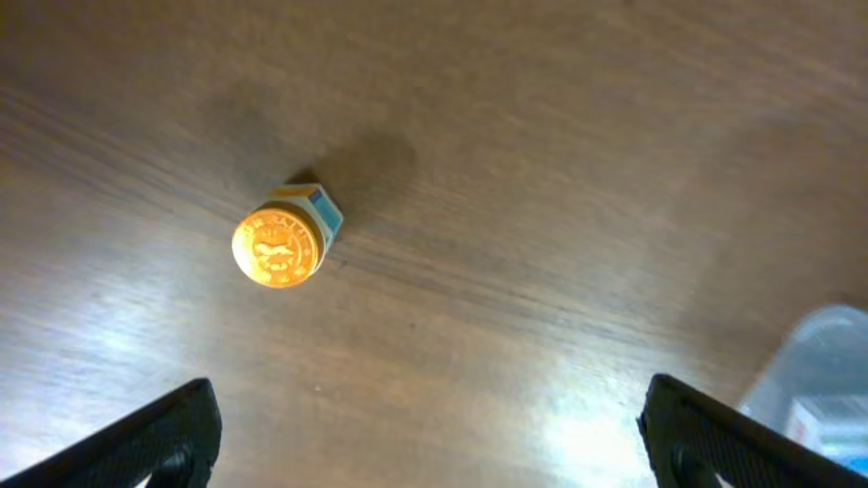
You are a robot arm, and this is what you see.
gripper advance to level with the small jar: 107 mm
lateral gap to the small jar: 66 mm left
